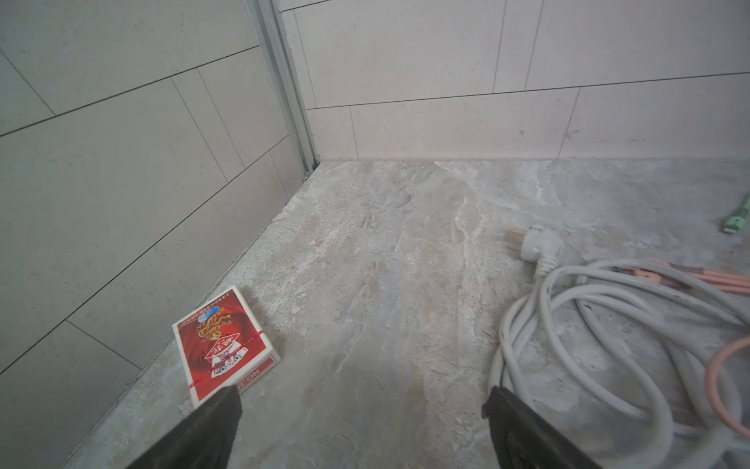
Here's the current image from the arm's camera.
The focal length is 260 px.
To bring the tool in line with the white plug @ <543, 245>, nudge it right.
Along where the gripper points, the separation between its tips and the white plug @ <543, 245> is 12.9cm.
